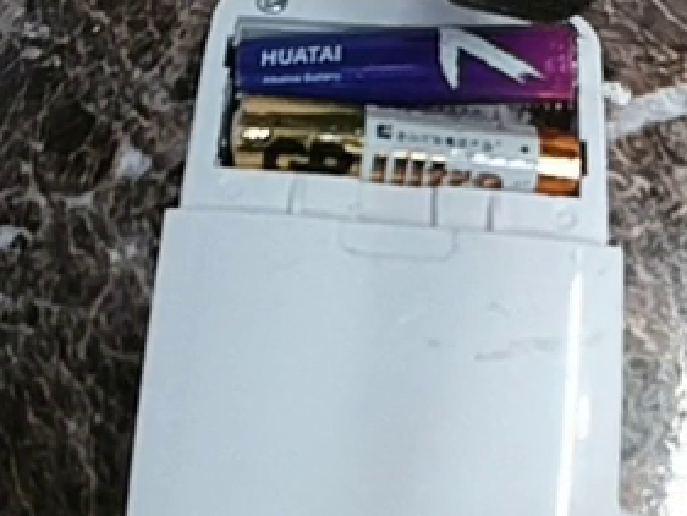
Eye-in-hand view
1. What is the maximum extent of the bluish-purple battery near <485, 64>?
4.3cm.
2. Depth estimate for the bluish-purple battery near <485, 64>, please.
10.0cm.
